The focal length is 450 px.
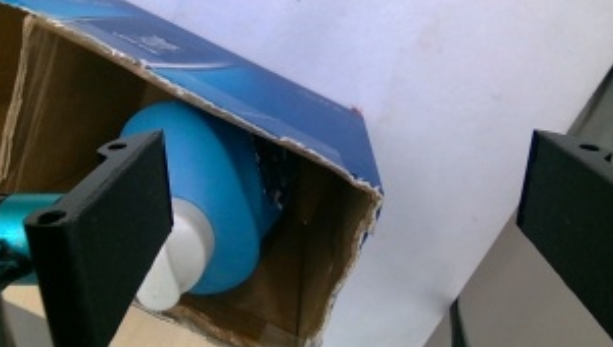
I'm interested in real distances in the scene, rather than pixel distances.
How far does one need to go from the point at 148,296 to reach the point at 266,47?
0.220 metres

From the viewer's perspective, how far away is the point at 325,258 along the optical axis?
0.237 m

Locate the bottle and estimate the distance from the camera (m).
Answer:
[215,192], 0.169 m

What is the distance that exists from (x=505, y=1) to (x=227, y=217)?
0.838 feet

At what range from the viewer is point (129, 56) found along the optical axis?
16.6 centimetres

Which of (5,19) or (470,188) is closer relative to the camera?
(5,19)

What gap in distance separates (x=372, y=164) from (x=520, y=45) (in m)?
0.184

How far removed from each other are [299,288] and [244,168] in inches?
4.03

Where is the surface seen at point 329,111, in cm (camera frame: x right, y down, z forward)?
(1.5, -3.9, 27.8)

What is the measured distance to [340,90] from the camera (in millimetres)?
329

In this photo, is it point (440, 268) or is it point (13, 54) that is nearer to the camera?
point (13, 54)

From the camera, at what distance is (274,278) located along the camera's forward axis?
0.852 ft

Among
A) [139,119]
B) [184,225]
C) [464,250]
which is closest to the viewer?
[184,225]

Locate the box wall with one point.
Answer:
(283, 115)

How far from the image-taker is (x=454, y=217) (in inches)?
14.01

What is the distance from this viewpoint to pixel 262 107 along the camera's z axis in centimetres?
19.9

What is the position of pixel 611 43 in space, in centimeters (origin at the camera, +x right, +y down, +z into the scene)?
(21.7, -9.2, 30.8)

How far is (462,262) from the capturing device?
36.8 cm

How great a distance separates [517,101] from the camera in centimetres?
32.4
